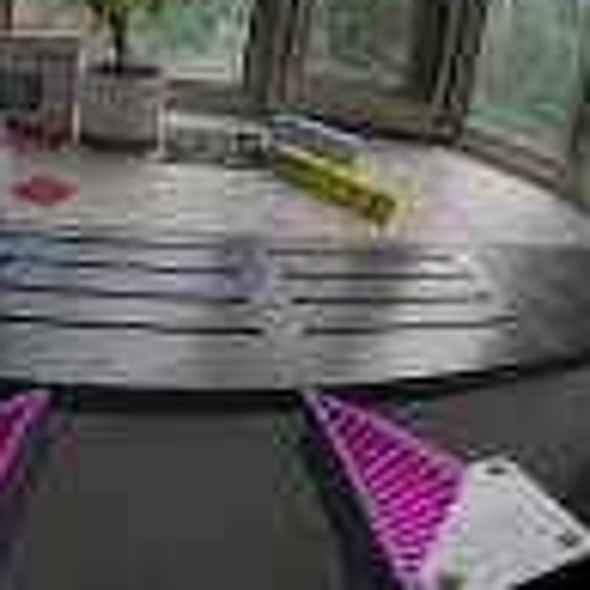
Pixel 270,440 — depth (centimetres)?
54.1 centimetres
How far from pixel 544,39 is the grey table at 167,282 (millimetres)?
1323 millimetres
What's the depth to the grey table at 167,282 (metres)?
0.611 metres
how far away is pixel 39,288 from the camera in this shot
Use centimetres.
54.4 centimetres
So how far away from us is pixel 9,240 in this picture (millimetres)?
604 millimetres
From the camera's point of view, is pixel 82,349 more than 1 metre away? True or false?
False
